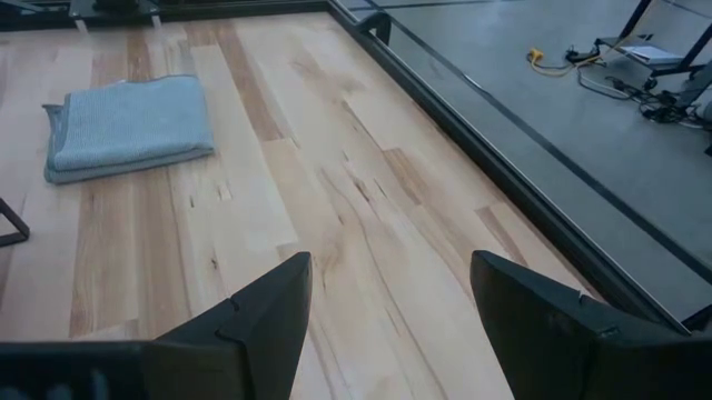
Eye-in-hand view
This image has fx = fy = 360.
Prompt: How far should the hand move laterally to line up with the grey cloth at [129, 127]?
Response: 25.6 cm left.

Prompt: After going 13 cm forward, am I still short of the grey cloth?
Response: Yes.

